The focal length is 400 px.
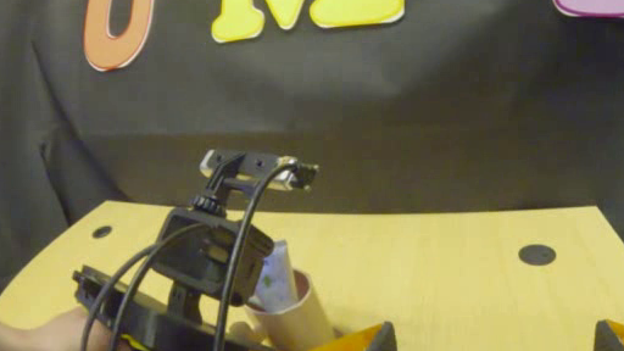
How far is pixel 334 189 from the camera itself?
650mm

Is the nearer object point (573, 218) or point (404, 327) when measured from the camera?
point (404, 327)

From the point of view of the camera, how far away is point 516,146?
1.667 feet

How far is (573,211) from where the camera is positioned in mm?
518

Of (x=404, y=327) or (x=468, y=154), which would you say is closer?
(x=404, y=327)

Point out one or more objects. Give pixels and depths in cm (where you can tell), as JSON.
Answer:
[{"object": "cup", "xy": [306, 316]}, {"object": "wooden desktop", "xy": [474, 295], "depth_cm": 40.9}, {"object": "tube", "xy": [276, 278]}]

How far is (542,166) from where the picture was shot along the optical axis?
507mm

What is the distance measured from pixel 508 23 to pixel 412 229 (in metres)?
0.369

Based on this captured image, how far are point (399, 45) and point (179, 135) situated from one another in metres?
0.448

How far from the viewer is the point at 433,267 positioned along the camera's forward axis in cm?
47.9

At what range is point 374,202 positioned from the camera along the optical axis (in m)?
0.636

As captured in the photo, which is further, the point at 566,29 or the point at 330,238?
the point at 330,238

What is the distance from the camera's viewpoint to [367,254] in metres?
0.541

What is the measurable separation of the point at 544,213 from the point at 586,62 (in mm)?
282

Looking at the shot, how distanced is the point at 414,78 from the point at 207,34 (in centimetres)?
39.5

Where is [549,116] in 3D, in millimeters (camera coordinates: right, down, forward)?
(328, -97, 468)

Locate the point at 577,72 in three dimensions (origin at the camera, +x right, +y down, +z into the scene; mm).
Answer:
(348, -165, 422)

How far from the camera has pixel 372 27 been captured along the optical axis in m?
0.526
